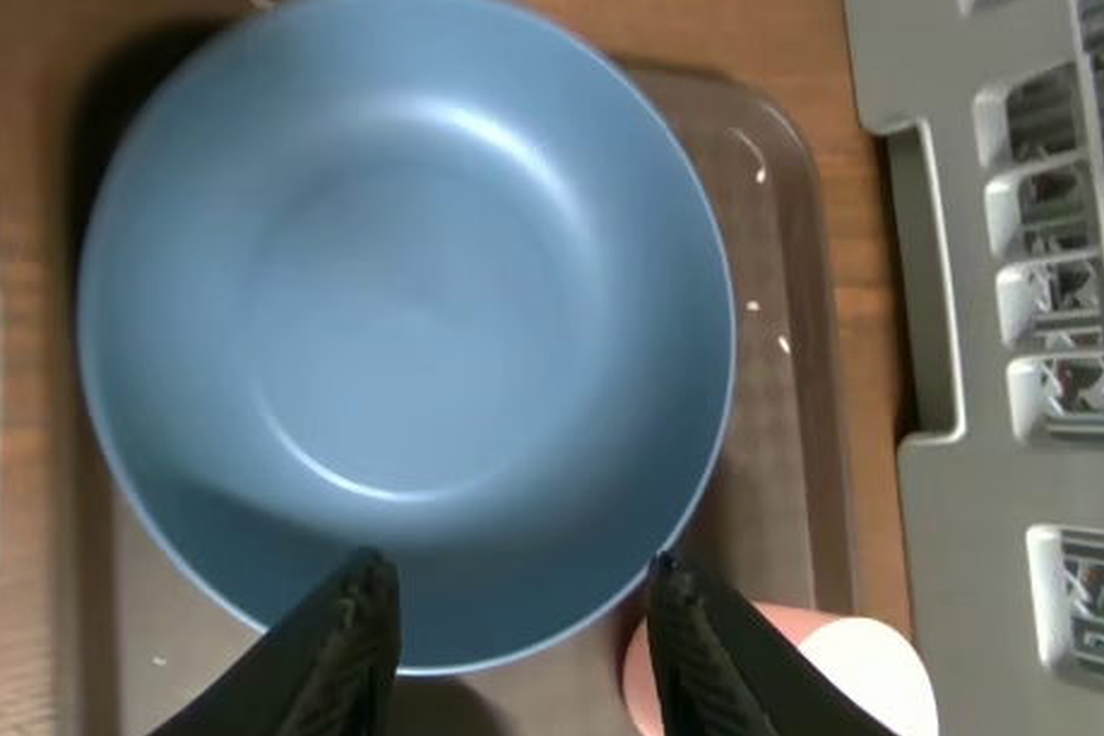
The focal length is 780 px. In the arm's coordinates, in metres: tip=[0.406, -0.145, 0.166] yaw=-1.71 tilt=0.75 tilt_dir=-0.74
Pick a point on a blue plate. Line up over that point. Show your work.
Blue plate: pixel (407, 325)
Spot straight below the gripper: (265, 486)
Offset right in the picture ≈ 0.046 m
Offset up in the picture ≈ 0.053 m
Picture right, in the arm's axes = (cos(yaw), sin(yaw)) = (cos(-1.71), sin(-1.71)) = (-0.139, -0.990)
Picture up, in the arm's axes = (-sin(yaw), cos(yaw)) = (0.990, -0.139)
Move = offset right × picture right + offset up × picture up = 0.046 × (-0.139, -0.990) + 0.053 × (0.990, -0.139) = (0.046, -0.053) m
Goal = tip + move = (0.406, -0.145) + (0.046, -0.053) = (0.452, -0.198) m
Distance to move = √(0.046² + (-0.053)²) = 0.070 m
Lined up already (within 0.02 m)? 0.070 ≥ 0.02, so no
